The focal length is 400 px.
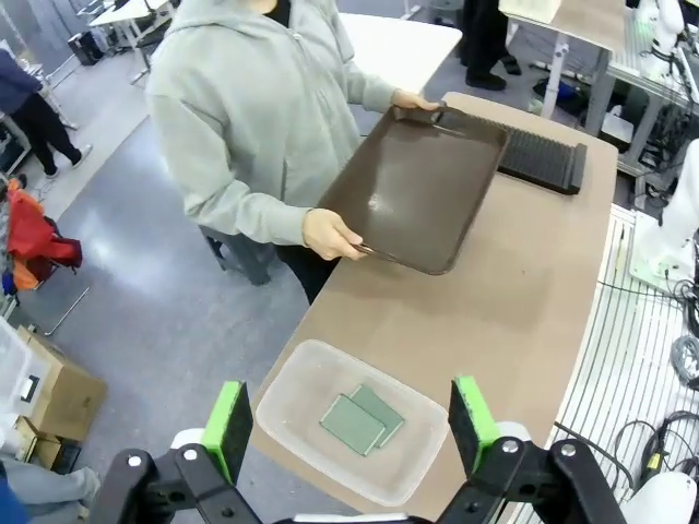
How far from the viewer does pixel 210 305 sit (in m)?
1.961

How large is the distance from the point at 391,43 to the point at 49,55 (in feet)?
18.511

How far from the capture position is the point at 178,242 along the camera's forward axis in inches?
87.00

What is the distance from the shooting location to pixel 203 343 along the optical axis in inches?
73.03

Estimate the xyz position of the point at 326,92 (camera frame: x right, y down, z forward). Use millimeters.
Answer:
(-52, -355, 754)

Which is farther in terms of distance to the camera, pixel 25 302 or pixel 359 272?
pixel 25 302

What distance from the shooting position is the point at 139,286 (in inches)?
82.76

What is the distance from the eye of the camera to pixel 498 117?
1103 mm

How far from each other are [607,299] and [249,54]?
1.038 metres

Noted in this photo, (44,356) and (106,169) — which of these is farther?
(106,169)

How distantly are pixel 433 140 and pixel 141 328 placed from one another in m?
1.868

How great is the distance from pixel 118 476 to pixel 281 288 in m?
1.886

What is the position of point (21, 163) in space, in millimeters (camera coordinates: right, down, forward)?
(-3750, -1162, 3217)

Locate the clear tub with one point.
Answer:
[294, 427]

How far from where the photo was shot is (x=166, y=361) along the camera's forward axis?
183.2 centimetres

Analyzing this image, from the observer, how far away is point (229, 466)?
0.356ft

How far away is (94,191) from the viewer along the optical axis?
8.691ft

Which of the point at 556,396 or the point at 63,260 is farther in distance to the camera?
the point at 63,260
